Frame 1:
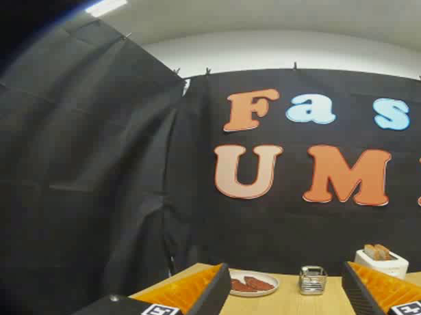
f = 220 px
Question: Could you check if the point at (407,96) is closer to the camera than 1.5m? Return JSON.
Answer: {"answer": true}

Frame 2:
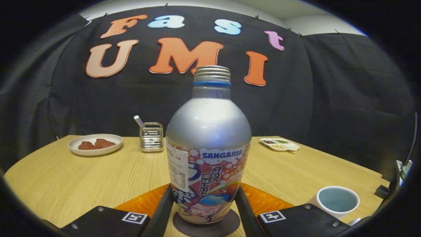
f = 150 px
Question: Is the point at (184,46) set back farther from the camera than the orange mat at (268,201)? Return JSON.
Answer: {"answer": true}

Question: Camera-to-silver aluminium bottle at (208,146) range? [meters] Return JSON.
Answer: {"answer_m": 0.089}

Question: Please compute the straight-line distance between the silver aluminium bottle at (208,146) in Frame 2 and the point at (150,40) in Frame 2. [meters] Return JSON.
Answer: {"answer_m": 0.914}

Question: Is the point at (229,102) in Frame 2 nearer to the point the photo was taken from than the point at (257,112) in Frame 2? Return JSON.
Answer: {"answer": true}

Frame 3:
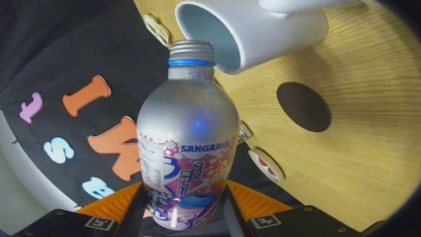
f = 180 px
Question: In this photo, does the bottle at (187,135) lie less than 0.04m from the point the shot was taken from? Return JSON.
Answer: {"answer": false}

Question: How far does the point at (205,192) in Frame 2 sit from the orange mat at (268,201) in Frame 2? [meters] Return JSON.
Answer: {"answer_m": 0.053}

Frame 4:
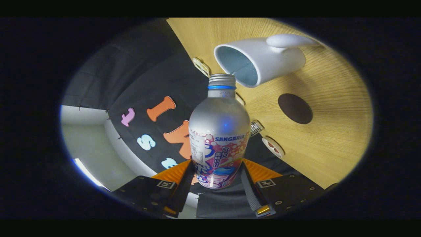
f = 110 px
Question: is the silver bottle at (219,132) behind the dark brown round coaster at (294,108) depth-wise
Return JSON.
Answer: {"answer": false}

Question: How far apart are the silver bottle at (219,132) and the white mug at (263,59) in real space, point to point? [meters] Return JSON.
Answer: {"answer_m": 0.081}

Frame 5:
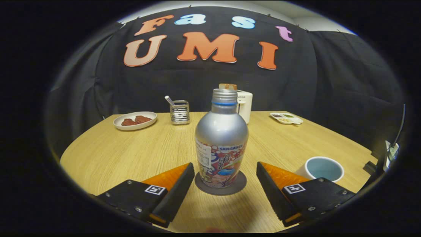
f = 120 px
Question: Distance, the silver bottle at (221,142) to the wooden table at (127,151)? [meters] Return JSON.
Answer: {"answer_m": 0.334}

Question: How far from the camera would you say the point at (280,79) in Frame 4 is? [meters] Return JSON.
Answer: {"answer_m": 0.164}

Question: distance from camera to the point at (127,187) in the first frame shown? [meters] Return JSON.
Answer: {"answer_m": 1.085}

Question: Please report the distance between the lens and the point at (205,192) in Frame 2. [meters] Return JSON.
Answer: {"answer_m": 0.099}

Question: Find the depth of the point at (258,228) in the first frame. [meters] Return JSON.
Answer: {"answer_m": 0.977}

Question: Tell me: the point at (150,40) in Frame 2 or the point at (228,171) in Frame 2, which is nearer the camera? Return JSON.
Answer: {"answer": "point at (228,171) in Frame 2"}

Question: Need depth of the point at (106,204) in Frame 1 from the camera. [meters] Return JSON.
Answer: {"answer_m": 0.982}

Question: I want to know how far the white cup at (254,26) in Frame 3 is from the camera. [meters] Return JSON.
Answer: {"answer_m": 0.080}

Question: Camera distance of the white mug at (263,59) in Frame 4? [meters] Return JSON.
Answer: {"answer_m": 0.067}

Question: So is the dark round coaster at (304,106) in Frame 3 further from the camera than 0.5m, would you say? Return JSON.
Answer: {"answer": false}

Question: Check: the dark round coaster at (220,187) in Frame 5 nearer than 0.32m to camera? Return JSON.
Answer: {"answer": true}

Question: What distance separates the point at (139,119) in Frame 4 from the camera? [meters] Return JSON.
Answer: {"answer_m": 0.872}

